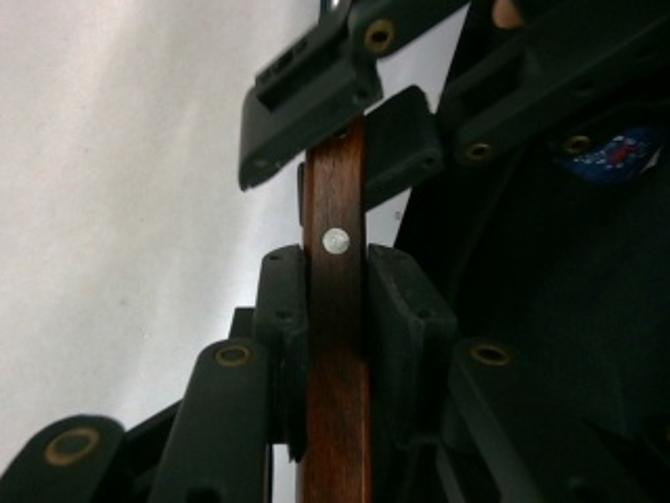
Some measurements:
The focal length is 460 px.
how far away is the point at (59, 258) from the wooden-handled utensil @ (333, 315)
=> 0.112 metres
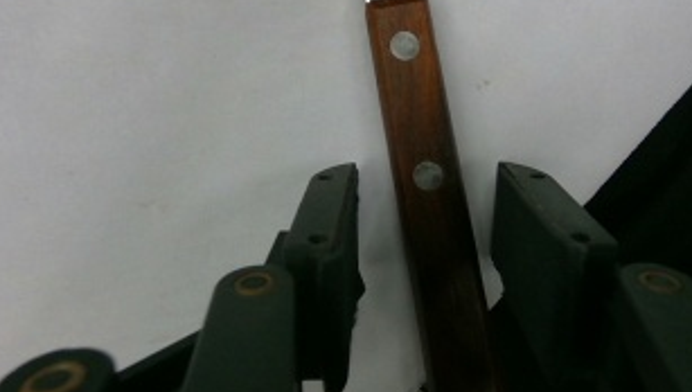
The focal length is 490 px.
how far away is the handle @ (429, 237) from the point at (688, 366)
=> 0.047 metres
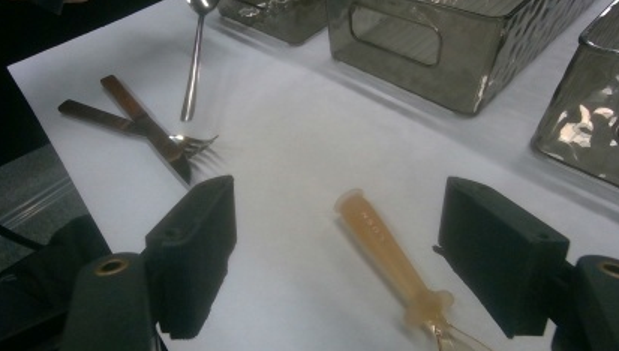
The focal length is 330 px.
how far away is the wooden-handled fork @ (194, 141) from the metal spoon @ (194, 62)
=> 0.125 metres
